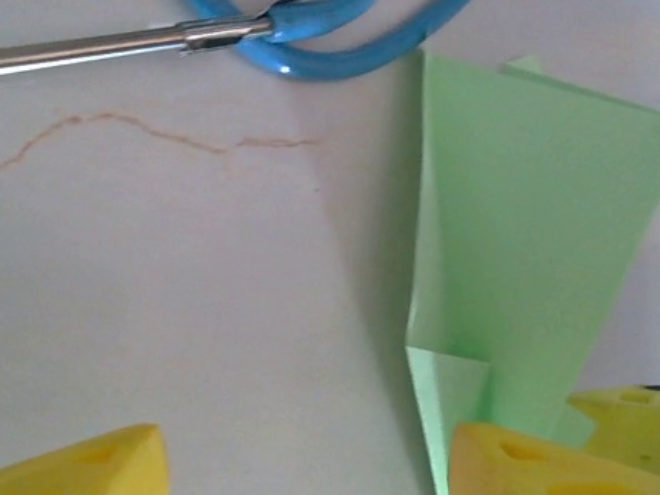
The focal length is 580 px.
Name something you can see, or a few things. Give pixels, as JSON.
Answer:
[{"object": "plane", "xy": [531, 226]}]

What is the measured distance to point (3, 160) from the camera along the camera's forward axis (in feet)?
0.38

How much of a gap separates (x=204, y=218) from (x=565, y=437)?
15.8 cm

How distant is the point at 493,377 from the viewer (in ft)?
0.67

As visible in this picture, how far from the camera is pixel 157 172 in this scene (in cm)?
13.8

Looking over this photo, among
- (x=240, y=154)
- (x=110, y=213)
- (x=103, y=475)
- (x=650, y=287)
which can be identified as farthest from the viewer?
(x=650, y=287)

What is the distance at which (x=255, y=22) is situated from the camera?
137 mm

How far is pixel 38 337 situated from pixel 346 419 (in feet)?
0.32

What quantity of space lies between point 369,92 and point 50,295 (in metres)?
0.11

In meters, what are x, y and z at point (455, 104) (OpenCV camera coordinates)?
(0.042, -0.048, 0.195)

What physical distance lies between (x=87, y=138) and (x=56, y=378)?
2.17 inches

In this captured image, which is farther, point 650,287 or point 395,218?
point 650,287

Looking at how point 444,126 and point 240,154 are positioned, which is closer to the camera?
point 240,154

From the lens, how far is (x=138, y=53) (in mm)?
125

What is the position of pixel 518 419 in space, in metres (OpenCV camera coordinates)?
(0.065, 0.059, 0.202)

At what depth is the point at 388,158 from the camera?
0.19 meters

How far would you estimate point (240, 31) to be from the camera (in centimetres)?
13.6

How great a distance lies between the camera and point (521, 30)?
0.23 meters
